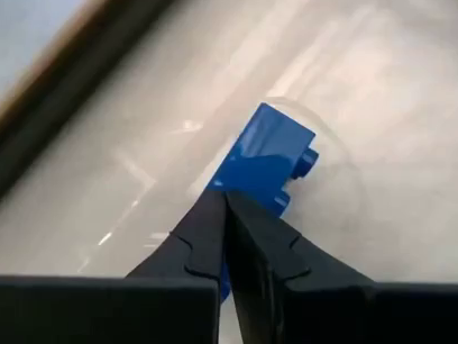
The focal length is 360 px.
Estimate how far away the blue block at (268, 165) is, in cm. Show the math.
True span ≈ 1.9 cm
Edges: (235, 144), (291, 179)
Span in the image = sqrt((291 - 235)^2 + (179 - 144)^2) = 66 px
Distance = focal length * true span / span in the image = 360 * 1.9 / 66 = 10.4 cm
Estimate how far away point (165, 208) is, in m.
0.142
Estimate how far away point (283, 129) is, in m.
0.106
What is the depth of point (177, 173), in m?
0.143
